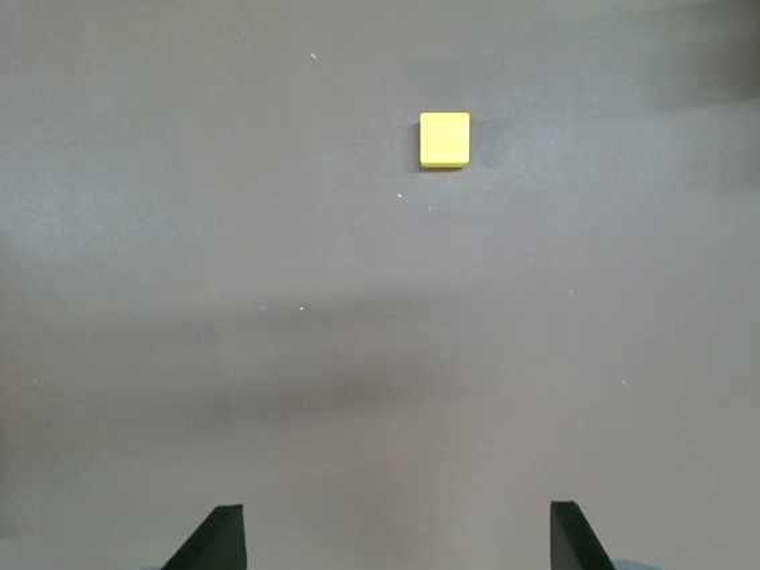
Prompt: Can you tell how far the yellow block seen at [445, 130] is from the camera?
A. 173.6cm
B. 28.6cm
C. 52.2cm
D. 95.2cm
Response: C

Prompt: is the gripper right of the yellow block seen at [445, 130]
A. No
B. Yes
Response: A

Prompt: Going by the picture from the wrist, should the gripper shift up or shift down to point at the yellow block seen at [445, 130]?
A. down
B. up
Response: B

